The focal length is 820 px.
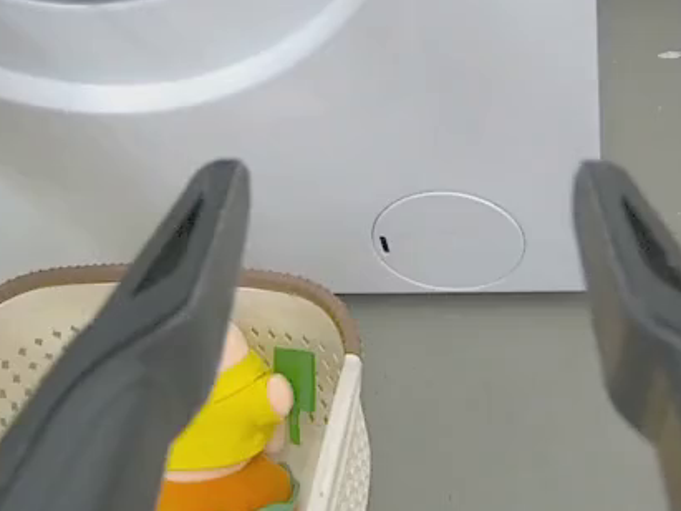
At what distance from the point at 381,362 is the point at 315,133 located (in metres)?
0.204

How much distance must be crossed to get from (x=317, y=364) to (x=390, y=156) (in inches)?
5.61

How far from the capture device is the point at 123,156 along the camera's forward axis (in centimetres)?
59.2

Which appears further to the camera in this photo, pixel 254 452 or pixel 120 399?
pixel 254 452

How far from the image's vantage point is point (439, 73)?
0.486 metres

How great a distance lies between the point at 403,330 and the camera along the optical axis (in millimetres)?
670

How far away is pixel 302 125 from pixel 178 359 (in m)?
0.459

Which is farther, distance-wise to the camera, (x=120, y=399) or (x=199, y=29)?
(x=199, y=29)

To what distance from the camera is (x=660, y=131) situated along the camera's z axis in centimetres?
75.9

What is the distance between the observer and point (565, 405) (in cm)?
60.0

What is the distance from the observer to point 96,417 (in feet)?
0.252

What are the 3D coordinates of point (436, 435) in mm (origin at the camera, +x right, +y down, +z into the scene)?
(69, 127, 607)

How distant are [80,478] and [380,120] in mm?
465

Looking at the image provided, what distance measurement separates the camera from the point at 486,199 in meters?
0.562

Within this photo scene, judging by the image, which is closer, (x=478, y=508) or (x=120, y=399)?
(x=120, y=399)

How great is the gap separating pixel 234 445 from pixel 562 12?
32.7 cm

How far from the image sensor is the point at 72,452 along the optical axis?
74 mm

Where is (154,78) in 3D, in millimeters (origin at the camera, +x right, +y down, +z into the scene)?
(-125, -120, 547)

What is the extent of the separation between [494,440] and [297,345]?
6.46 inches

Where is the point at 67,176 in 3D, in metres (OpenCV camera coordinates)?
(-0.203, -0.060, 0.618)

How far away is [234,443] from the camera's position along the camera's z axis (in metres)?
0.530
